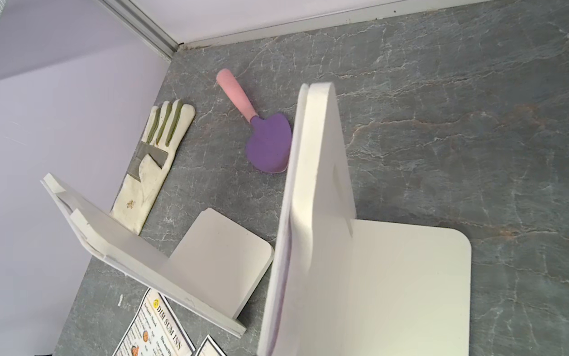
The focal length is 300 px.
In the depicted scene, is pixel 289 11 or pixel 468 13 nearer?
pixel 468 13

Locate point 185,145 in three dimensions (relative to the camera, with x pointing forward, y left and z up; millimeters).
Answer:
(537, 181, 54)

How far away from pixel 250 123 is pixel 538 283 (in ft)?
1.126

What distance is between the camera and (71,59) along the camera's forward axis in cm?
56.2

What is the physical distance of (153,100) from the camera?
69.5 centimetres

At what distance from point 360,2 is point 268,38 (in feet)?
0.492

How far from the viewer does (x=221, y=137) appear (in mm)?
488

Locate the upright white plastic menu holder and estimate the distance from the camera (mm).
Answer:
[317, 179], 125 mm

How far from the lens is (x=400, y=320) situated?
0.266 meters

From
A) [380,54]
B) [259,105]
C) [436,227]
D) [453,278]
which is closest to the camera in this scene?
[453,278]

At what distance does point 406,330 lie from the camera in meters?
0.261

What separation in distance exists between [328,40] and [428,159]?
214 mm

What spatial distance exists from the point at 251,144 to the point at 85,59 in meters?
0.418

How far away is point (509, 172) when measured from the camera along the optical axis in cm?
27.6

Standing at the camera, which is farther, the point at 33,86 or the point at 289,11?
the point at 33,86

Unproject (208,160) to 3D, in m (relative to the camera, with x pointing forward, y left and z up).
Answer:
(0.487, 0.125, 0.026)

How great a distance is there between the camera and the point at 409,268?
0.913 feet

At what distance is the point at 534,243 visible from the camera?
250 millimetres
